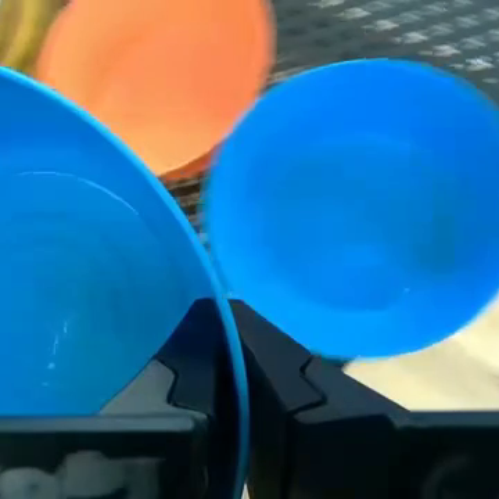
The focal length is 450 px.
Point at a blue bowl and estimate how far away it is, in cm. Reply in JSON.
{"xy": [365, 209], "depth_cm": 20.1}
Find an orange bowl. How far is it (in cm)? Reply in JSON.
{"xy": [158, 63], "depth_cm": 26.2}
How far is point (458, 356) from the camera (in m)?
0.31
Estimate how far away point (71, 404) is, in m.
0.14
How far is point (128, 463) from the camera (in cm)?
3.4
